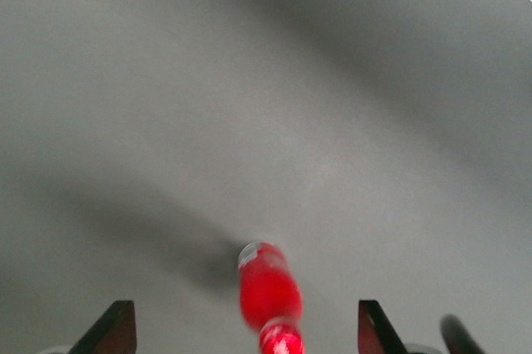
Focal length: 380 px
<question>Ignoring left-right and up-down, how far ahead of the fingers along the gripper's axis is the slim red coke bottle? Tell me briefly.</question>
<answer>10.7 cm forward.</answer>
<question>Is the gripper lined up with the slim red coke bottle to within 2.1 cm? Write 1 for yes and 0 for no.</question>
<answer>0</answer>
